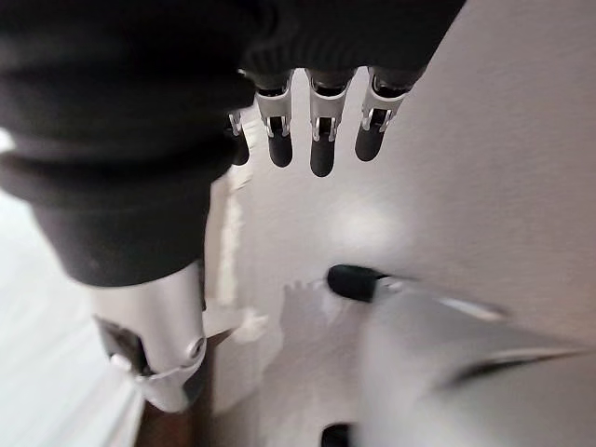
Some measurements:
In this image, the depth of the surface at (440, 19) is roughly 7.0 cm.
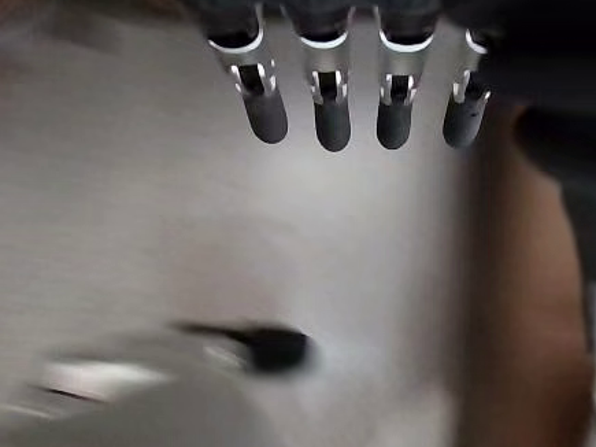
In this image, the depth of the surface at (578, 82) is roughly 8.4 cm.
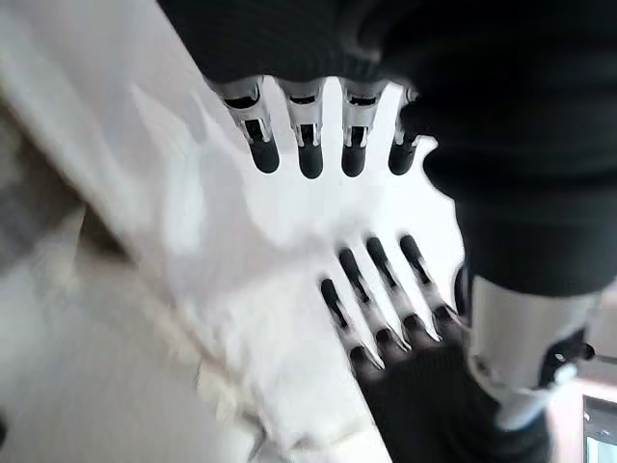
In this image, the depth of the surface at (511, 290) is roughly 10.7 cm.
